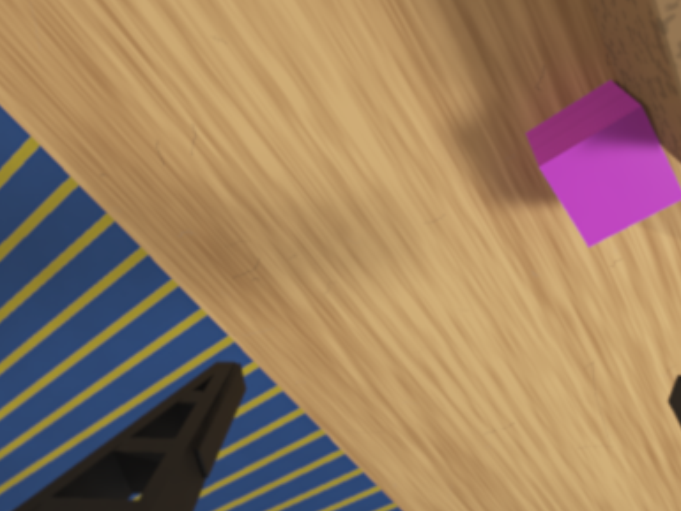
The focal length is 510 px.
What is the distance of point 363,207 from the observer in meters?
0.21

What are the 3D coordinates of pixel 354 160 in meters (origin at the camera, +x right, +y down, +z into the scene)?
(0.006, -0.037, 0.198)

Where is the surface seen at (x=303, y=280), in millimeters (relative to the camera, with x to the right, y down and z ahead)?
(-15, 11, 232)

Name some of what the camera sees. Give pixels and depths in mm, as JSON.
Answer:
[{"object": "block", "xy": [604, 163], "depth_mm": 146}]

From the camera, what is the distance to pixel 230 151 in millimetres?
206

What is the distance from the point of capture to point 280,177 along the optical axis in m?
0.21

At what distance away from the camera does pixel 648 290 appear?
20.2 cm

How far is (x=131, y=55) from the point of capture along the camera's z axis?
194 millimetres

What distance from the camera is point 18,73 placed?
20.6cm

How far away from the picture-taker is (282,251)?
0.23 metres

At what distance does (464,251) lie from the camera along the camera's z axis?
0.21 metres
